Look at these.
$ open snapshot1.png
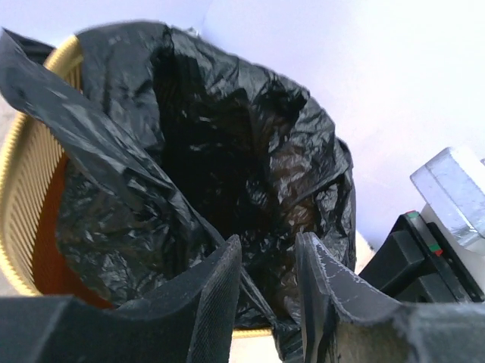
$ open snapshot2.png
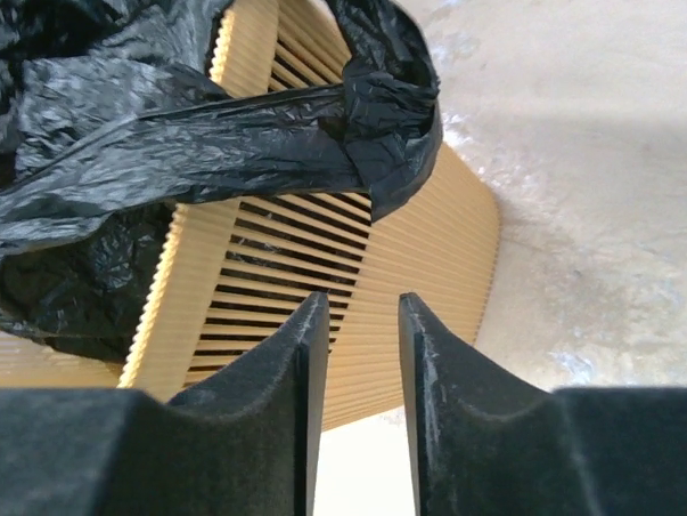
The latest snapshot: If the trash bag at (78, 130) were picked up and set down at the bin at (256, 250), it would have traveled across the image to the right.
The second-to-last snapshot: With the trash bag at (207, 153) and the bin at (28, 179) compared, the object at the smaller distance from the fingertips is the bin.
